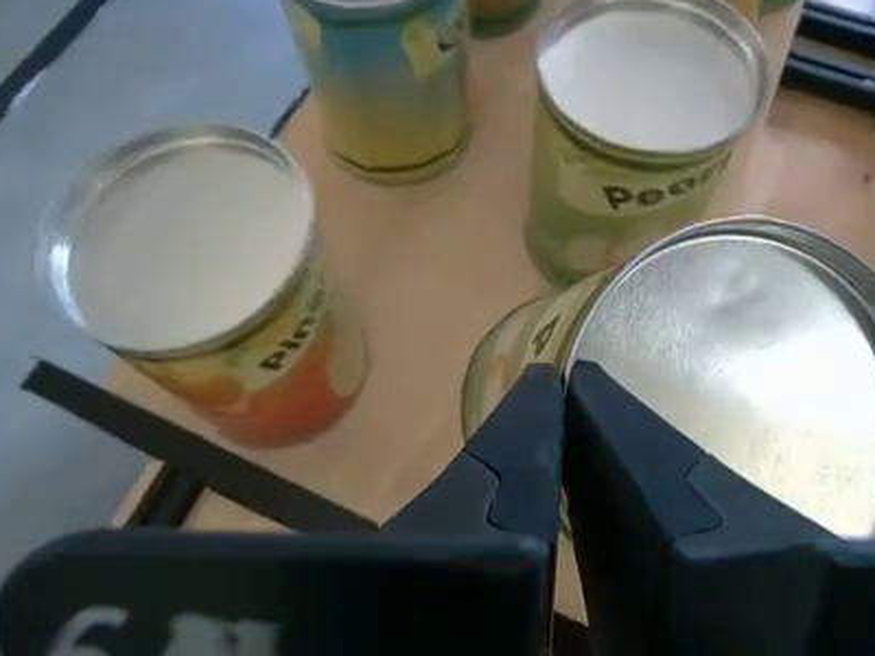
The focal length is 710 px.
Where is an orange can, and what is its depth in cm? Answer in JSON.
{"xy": [184, 274], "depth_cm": 17.9}
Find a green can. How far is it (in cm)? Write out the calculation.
Pixel: (650, 53)
Endpoints: (536, 126), (737, 139)
Size in pixels = √((737 - 536)² + (139 - 126)²) = 201 px
Real size ≈ 5.8 cm
Depth = focal length × real size / size in pixels = 710 × 5.8 / 201 = 20.5 cm
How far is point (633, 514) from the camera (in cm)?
6.8
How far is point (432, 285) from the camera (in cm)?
28.3
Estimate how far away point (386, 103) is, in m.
0.262
